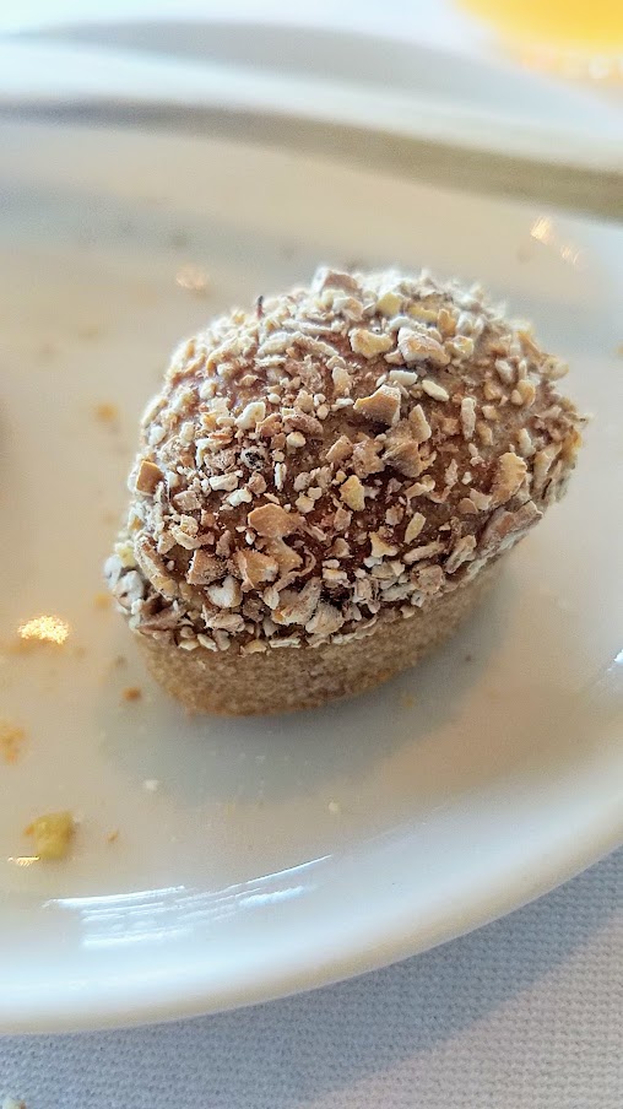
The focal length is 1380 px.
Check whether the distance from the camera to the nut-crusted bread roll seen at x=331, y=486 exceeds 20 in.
No
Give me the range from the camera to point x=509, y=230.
27.1 cm
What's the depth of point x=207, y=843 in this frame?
20.3 cm
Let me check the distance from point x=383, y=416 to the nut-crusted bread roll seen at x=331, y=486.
1.2 cm
